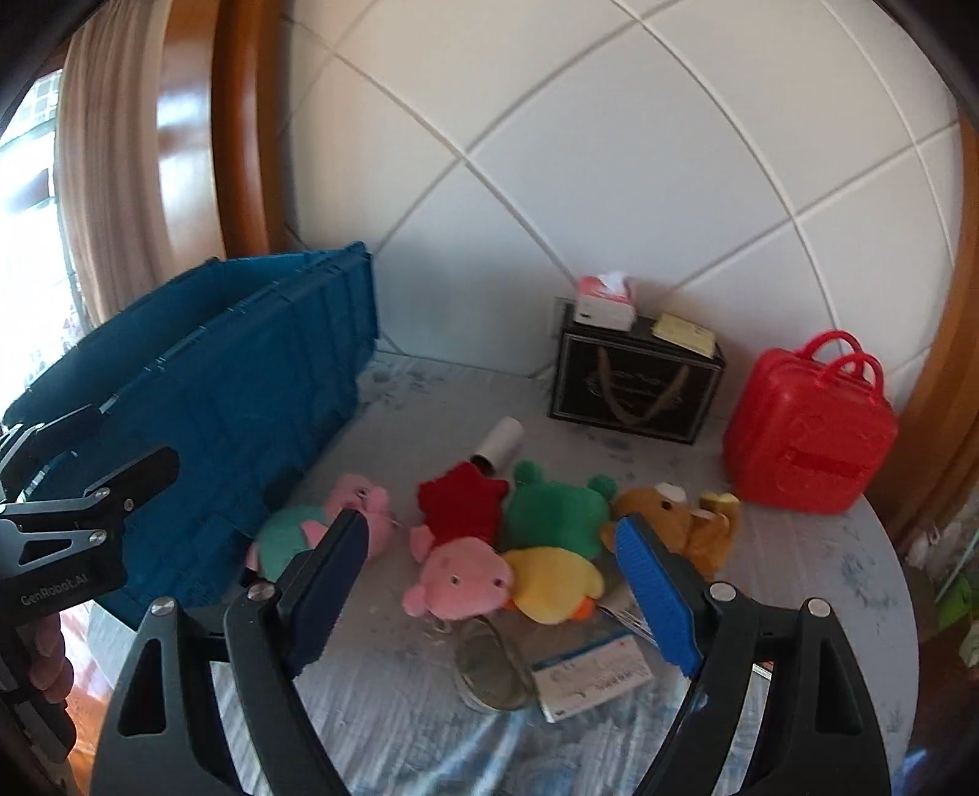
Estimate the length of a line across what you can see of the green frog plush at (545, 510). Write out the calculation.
True span ≈ 11.6 cm
Endpoints: (505, 502), (605, 522)
Span in pixels = sqrt((605 - 505)^2 + (522 - 502)^2) = 102 px
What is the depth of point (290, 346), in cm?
38.9
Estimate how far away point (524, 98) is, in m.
0.471
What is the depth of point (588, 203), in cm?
55.8
